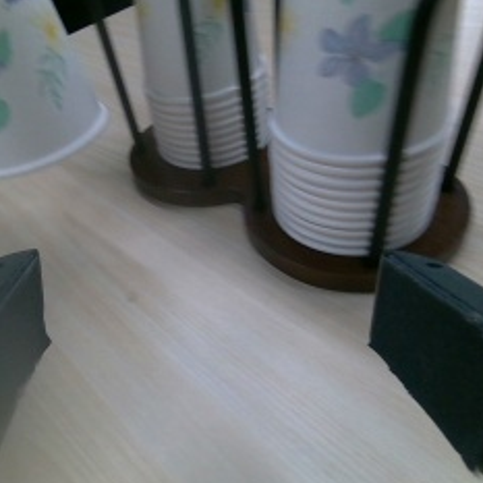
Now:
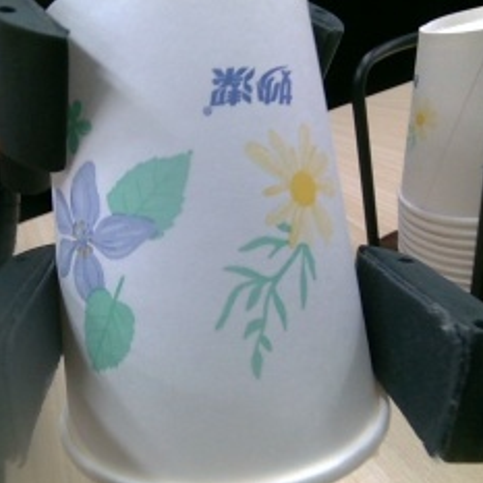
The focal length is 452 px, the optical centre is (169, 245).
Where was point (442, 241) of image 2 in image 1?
[176, 120]
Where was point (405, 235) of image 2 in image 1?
[153, 119]
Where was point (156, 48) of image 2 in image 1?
out of view
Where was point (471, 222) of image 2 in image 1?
[191, 100]
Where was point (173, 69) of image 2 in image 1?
out of view
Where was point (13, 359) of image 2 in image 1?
on the gripper
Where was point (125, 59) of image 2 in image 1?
out of view
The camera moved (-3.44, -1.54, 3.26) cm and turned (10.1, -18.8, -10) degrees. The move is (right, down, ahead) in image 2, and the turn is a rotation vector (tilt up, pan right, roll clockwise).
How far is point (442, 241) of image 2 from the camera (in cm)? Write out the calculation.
Match in image 1: (176, 120)
Lens distortion: small
Without the rotation = (176, 120) rotated by (-10.1, 18.8, 10) degrees = (344, 214)
Disparity in x = 344 - 442 = -98 px
Pixels from centre = 344 - 169 = 175 px
Depth = (focal length · move right - pixels from centre · move ahead) / disparity = (452 · (-3.44) - 175 · 3.26) / (-98) = (-1554.88 - 570.5) / (-98) = -2125.38 / (-98) = 21.7 cm
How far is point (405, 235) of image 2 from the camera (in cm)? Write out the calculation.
Match in image 1: (153, 119)
Lens distortion: small
Without the rotation = (153, 119) rotated by (-10.1, 18.8, 10) degrees = (319, 210)
Disparity in x = 319 - 405 = -86 px
Pixels from centre = 319 - 169 = 150 px
Depth = (focal length · move right - pixels from centre · move ahead) / disparity = (452 · (-3.44) - 150 · 3.26) / (-86) = (-1554.88 - 489) / (-86) = -2043.88 / (-86) = 23.8 cm
